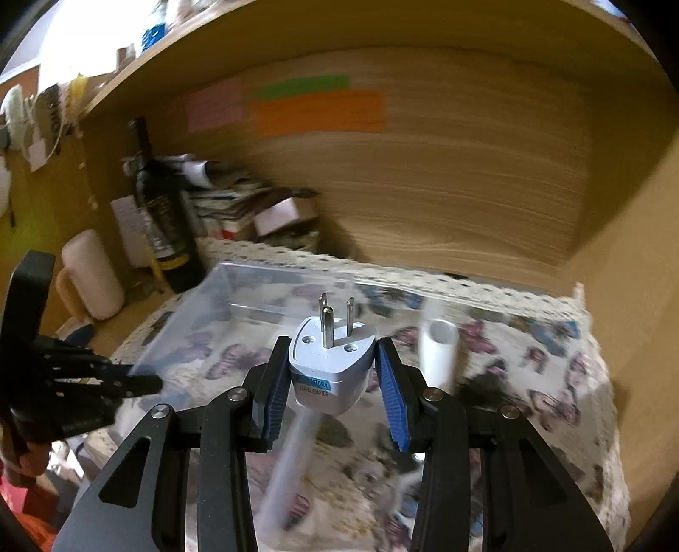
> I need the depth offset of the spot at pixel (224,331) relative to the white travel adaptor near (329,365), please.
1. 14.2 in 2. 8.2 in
2
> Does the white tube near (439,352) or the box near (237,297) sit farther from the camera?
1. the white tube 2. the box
2
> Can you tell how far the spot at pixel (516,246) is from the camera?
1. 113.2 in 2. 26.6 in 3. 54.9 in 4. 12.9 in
4
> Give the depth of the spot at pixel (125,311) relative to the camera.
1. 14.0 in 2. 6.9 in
1
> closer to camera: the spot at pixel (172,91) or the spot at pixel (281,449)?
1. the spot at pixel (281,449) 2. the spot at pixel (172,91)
1
